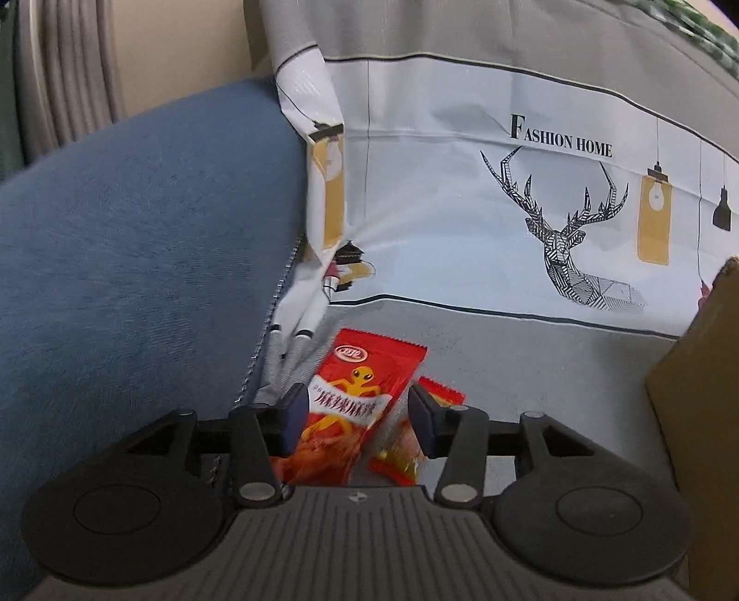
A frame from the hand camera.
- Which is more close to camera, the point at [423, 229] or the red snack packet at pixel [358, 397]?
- Pretty sure it's the red snack packet at pixel [358, 397].
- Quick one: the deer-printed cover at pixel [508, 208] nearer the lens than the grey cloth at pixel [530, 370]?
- no
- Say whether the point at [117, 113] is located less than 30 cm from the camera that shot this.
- no
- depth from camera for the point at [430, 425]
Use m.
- Around 0.102 m.
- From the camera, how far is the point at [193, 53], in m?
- About 0.440 m from the camera.
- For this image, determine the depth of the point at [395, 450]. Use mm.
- It's roughly 175 mm from the lens.
